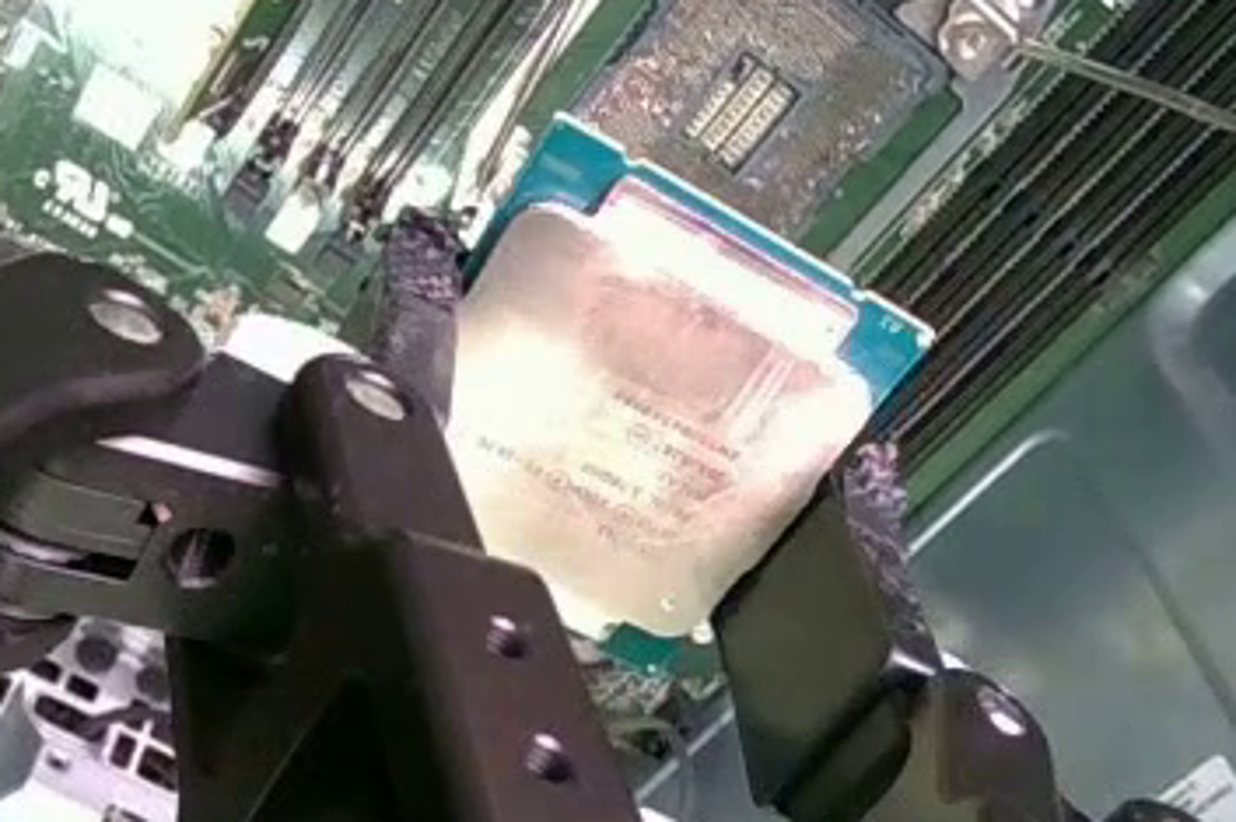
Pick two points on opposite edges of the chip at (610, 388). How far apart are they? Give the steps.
Actual size ≈ 4.2 cm
Endpoints: (460, 299), (800, 502)
Size in the image = √((800 - 460)² + (502 - 299)²) = 396 px
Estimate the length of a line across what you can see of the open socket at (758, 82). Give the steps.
Actual size ≈ 4.9 cm
Endpoints: (655, 4), (865, 163)
Size in the image = √((865 - 655)² + (163 - 4)²) = 263 px
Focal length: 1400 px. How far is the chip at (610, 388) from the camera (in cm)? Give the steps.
Distance from the camera = focal length × actual size / size in the image = 1400 × 4.2 / 396 = 14.8 cm
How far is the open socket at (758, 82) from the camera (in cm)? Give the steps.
Distance from the camera = focal length × actual size / size in the image = 1400 × 4.9 / 263 = 26.1 cm
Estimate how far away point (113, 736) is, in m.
0.338
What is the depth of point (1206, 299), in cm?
26.9
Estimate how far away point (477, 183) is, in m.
0.265
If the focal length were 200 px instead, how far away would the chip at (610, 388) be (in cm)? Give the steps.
Distance from the camera = focal length × actual size / size in the image = 200 × 4.2 / 396 = 2.1 cm
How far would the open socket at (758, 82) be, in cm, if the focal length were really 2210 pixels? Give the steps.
Distance from the camera = focal length × actual size / size in the image = 2210 × 4.9 / 263 = 41.2 cm
